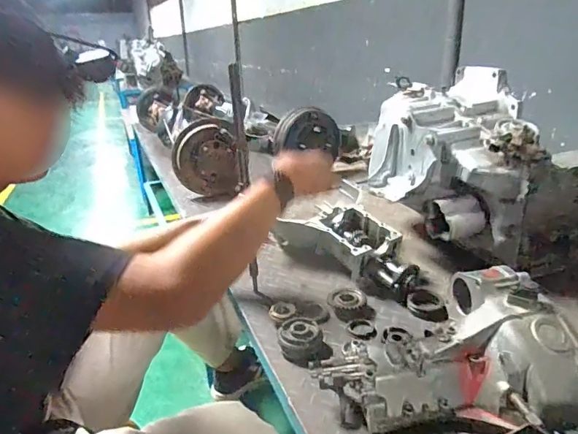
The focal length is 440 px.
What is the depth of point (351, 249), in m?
0.975
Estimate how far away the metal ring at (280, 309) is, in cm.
86.2
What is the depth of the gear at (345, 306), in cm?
88.1
